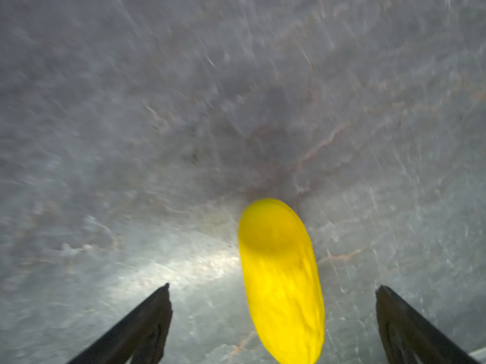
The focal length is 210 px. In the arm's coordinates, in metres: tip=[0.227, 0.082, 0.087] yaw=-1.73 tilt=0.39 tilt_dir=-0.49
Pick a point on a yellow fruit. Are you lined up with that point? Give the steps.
Yellow fruit: pixel (283, 290)
Going straight down, the gripper lands at: (263, 264)
Error right in the image ≈ 0.012 m
Error up in the image ≈ -0.015 m
Image right, in the arm's axes = (cos(yaw), sin(yaw)) = (cos(-1.73), sin(-1.73)) = (-0.159, -0.987)
Image up, in the arm's axes = (-sin(yaw), cos(yaw)) = (0.987, -0.159)
Move = error right × image right + error up × image up = 0.012 × (-0.159, -0.987) + (-0.015) × (0.987, -0.159) = (-0.017, -0.009) m
Goal = tip + move = (0.227, 0.082) + (-0.017, -0.009) = (0.210, 0.073) m
Length of the move = √((-0.017)² + (-0.009)²) = 0.019 m
Lined up (within 0.02 m)? 0.019 < 0.02, so yes
